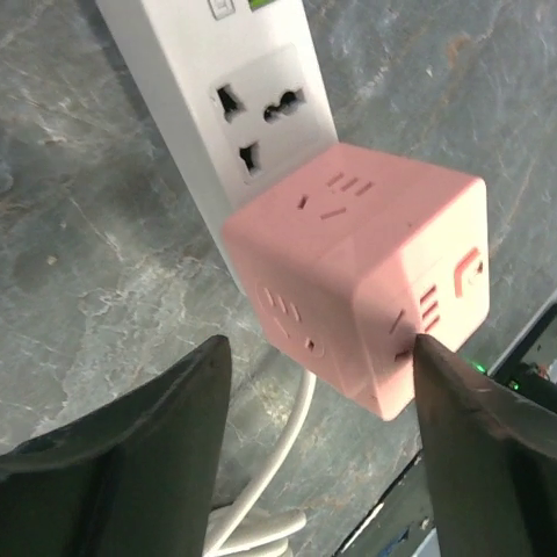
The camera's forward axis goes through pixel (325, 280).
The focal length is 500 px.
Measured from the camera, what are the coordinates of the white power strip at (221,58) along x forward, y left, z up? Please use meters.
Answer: (0.142, 0.030, 0.063)
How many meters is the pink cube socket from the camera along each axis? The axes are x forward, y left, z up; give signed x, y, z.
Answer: (0.133, -0.008, 0.009)
